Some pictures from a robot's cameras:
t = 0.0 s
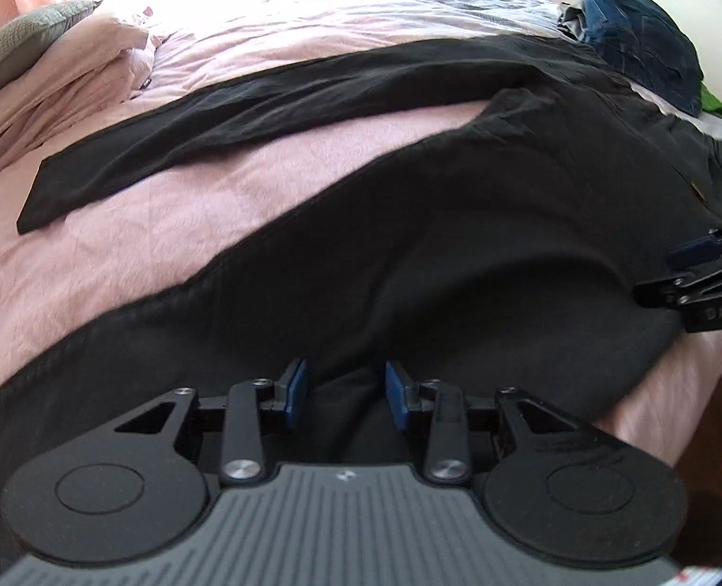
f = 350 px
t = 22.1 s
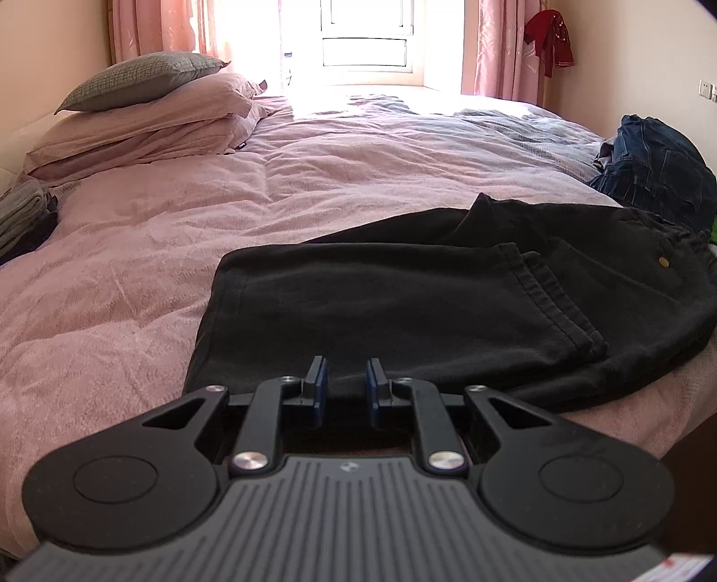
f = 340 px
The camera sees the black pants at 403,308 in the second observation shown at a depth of 22.3 cm.
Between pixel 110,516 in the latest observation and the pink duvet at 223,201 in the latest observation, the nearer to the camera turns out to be pixel 110,516 in the latest observation.
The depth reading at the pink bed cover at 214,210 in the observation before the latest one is 23.3 cm.
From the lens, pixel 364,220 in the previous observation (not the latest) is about 17.8 cm away.
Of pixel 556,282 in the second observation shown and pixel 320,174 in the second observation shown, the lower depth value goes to pixel 556,282 in the second observation shown.
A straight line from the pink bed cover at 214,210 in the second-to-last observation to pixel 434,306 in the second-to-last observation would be 17.2 cm long.
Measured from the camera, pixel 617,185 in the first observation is 19.7 cm away.
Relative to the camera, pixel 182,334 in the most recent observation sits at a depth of 22.8 cm.
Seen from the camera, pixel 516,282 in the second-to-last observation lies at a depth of 15.6 cm.
